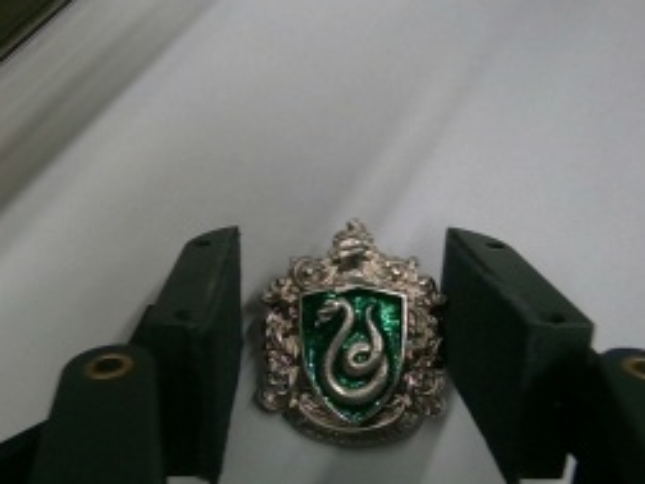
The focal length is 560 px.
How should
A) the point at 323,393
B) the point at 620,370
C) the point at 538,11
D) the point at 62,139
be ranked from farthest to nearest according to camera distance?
the point at 538,11 → the point at 62,139 → the point at 323,393 → the point at 620,370

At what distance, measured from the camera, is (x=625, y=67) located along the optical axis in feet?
0.49

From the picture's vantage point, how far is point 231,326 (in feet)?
0.28

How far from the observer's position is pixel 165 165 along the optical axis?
5.06 inches

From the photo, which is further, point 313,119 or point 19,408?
point 313,119

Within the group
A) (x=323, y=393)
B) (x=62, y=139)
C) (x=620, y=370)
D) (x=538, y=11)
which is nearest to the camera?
(x=620, y=370)

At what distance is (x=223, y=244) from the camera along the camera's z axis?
0.311ft

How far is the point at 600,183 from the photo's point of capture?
13.3 cm

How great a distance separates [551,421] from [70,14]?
5.90 inches

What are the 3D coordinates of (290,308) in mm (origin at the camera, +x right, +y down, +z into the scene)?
(-6, 12, 104)

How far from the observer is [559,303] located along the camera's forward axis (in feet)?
0.24

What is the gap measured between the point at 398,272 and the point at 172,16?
0.321 feet

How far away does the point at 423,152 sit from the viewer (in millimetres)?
134

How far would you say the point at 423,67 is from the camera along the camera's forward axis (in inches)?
5.72

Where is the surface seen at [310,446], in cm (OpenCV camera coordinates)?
(-0.2, 3.8, 10.4)

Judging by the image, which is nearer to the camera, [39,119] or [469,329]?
[469,329]

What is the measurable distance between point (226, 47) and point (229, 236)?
6.7cm

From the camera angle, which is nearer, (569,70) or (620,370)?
(620,370)

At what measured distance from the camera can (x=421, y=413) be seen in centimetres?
10.4

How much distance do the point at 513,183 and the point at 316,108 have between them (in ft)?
0.17

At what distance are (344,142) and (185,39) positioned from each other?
0.172 feet

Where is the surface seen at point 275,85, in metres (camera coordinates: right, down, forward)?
(-0.012, -0.040, 0.140)
